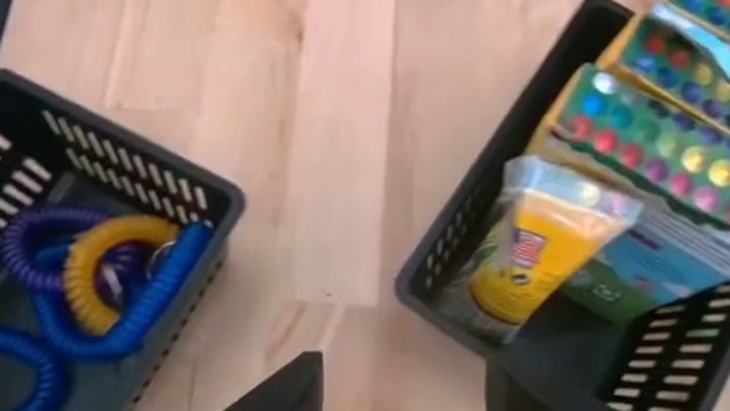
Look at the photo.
- the black basket located at (x=21, y=152) side relative to gripper (left/right): left
- the black basket located at (x=21, y=152) depth along approach from the fingertips: 5.0 inches
- gripper-frame up/down to the black basket located at (x=21, y=152): 1.2 inches up
